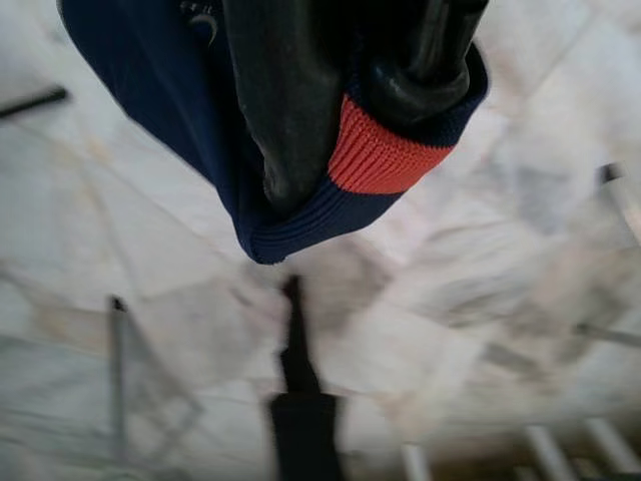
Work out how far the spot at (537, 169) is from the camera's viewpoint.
816 millimetres.

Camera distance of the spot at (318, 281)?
916 millimetres.

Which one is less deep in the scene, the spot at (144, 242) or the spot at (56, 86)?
The spot at (56, 86).

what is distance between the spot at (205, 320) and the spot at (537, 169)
800 millimetres.

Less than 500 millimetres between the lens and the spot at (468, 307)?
No.

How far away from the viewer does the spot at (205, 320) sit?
951 millimetres.

